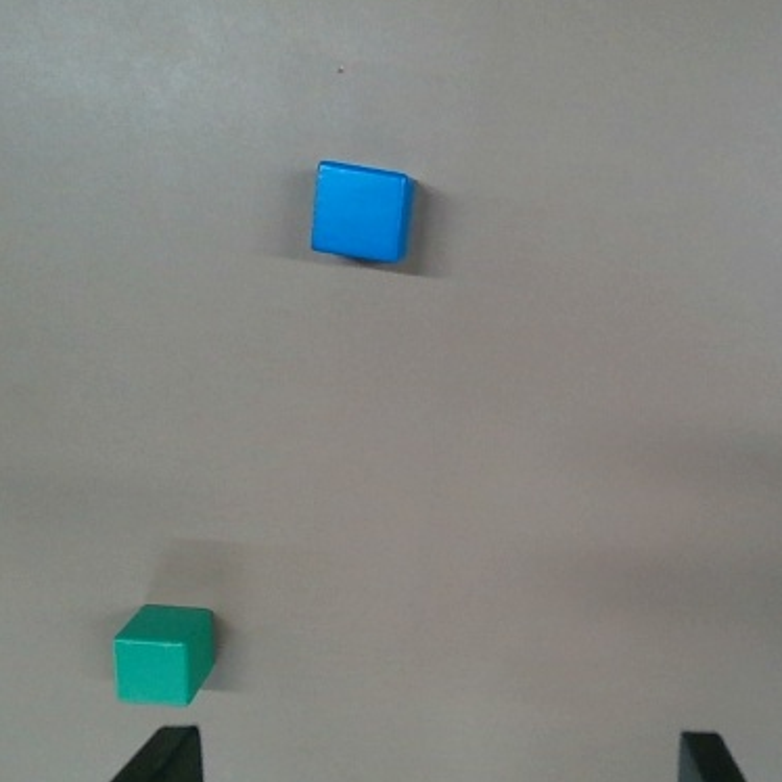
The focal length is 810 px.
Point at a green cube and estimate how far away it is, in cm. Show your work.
Pixel: (166, 647)
Edge pixels: (116, 655), (214, 655)
Span in pixels = 214 - 116 = 98 px
Physical span ≈ 6.6 cm
Distance from the camera = focal length · physical span / span in pixels = 810 · 6.6 / 98 = 54.6 cm
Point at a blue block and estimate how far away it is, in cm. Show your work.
Pixel: (360, 214)
Edge pixels: (314, 206), (409, 218)
Span in pixels = √((409 - 314)² + (218 - 206)²) = 96 px
Physical span ≈ 5.4 cm
Distance from the camera = focal length · physical span / span in pixels = 810 · 5.4 / 96 = 45.6 cm
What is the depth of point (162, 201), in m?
0.50
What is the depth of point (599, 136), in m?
0.49
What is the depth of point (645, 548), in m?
0.57
